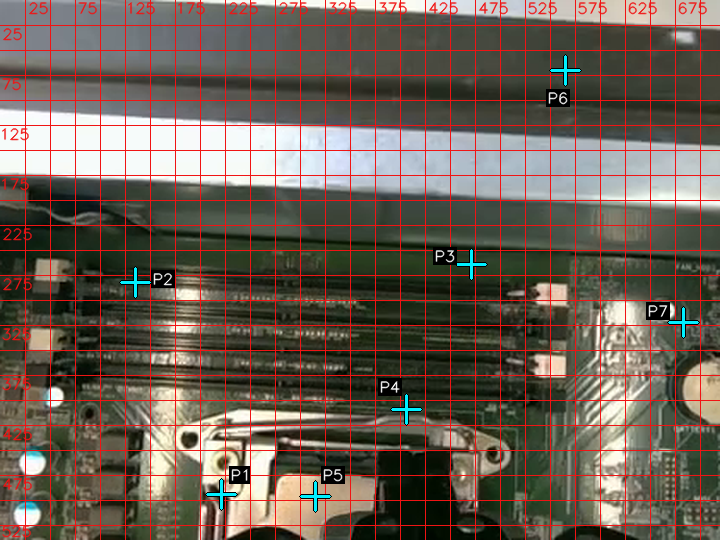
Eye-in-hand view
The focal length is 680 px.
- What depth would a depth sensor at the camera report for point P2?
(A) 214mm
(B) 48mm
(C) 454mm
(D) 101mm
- A
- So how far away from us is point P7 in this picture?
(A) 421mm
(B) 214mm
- B
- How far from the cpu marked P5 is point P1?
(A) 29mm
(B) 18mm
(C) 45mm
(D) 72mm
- A
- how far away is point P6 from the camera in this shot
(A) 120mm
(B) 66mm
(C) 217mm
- B
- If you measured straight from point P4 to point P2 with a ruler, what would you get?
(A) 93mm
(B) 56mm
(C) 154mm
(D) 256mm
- A
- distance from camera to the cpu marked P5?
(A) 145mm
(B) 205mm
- B
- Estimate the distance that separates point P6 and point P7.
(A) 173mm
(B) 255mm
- A
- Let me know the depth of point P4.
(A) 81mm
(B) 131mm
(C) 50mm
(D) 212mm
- D
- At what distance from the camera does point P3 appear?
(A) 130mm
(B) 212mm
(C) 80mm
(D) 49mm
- B
